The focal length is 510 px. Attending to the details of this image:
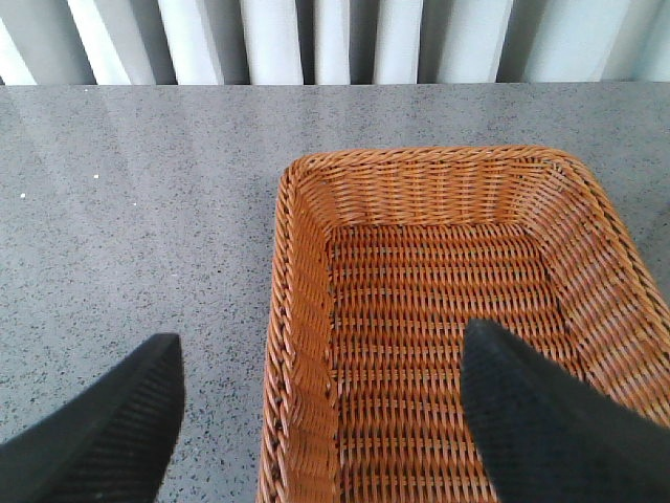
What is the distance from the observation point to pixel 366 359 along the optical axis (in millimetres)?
355

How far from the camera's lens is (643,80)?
0.625 metres

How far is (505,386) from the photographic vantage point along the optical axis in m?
0.092

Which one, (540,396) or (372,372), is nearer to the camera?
(540,396)

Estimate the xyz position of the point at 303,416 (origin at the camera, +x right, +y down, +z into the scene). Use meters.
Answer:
(-0.018, 0.106, 0.290)

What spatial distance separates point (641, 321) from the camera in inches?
12.60

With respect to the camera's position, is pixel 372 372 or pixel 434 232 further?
pixel 434 232

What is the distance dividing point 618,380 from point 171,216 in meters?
0.372

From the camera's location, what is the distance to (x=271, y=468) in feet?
0.831

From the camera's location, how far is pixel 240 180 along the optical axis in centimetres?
50.0

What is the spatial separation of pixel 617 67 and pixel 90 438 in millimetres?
697

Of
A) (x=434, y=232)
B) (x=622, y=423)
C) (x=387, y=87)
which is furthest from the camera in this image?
(x=387, y=87)

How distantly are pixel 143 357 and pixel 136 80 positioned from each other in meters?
0.589

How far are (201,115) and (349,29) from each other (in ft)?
0.630

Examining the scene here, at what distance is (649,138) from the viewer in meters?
0.545

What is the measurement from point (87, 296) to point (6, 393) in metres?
0.086

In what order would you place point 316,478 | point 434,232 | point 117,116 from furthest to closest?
point 117,116 > point 434,232 > point 316,478

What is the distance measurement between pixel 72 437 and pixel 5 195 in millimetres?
500

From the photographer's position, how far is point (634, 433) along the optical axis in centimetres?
7.0

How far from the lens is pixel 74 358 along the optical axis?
14.65 inches

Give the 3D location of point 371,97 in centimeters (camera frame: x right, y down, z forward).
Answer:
(4.1, -15.2, 59.8)

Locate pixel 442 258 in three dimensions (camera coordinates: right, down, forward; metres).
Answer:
(0.086, 0.024, 0.416)

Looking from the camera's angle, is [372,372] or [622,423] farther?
[372,372]
